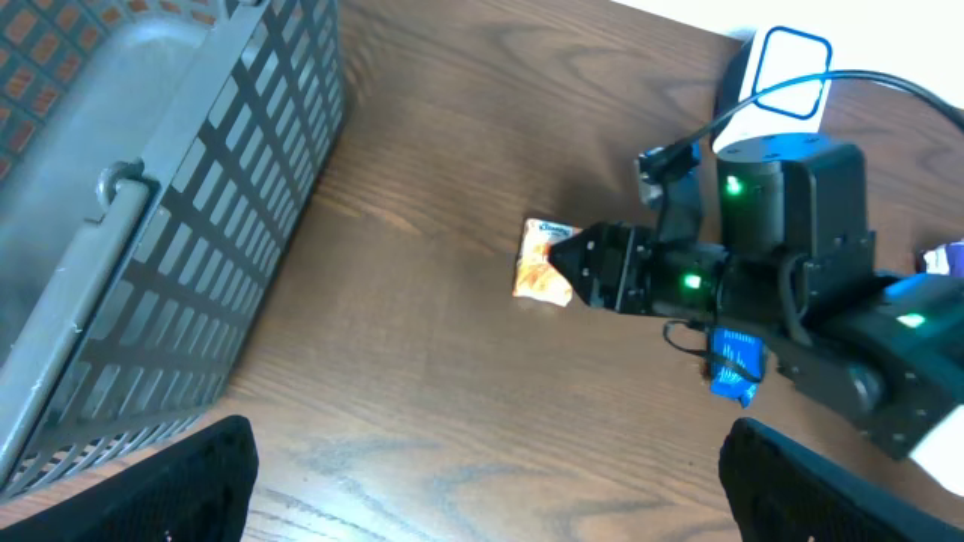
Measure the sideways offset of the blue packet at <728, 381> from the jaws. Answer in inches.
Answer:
8.9 to the right
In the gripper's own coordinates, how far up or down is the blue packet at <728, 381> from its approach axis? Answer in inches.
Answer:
8.6 down
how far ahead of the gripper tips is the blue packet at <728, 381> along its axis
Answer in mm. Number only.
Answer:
289
